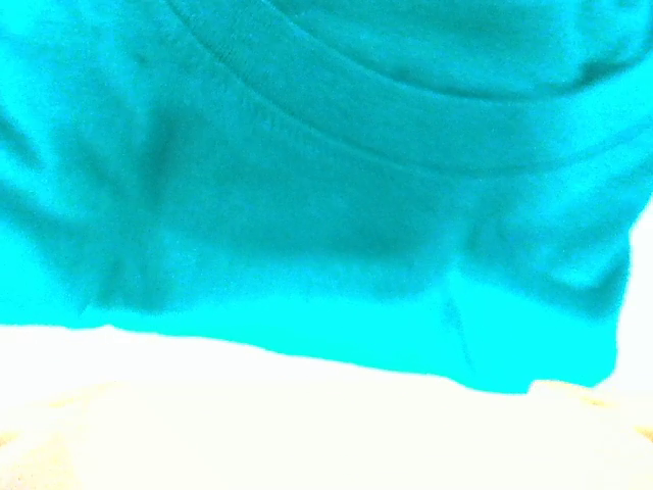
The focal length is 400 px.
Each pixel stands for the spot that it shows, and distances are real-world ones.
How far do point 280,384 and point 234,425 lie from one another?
0.074 feet

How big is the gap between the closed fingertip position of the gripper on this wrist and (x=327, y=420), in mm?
69

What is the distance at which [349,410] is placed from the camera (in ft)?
0.513

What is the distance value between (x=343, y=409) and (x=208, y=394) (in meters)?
0.051

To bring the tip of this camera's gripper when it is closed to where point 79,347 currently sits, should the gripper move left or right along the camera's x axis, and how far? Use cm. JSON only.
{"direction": "left", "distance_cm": 8.5}

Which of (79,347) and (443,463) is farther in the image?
(443,463)

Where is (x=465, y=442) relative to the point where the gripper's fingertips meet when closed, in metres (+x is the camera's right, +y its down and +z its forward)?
(0.058, 0.046, 0.074)

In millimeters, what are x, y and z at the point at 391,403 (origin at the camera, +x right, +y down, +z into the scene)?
(26, 61, 159)

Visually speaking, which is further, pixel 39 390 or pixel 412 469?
pixel 412 469

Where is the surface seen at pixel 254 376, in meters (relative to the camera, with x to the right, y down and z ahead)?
(-0.027, 0.047, 0.148)

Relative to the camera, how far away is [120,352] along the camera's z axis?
13.8cm

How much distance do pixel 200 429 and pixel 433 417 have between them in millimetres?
92

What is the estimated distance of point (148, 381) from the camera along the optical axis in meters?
0.141

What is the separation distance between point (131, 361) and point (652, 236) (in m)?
0.215

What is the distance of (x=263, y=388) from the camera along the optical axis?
5.87 inches

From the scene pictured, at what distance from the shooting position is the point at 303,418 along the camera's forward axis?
153 mm

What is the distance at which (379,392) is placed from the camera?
15.8 cm

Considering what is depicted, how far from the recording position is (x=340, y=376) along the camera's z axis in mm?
154

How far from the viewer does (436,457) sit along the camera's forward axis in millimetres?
166

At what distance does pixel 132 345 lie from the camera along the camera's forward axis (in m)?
0.139

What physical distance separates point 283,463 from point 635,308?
0.165 meters

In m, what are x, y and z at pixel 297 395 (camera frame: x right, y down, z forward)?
(-0.011, 0.055, 0.152)

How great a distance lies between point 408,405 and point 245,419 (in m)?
0.064
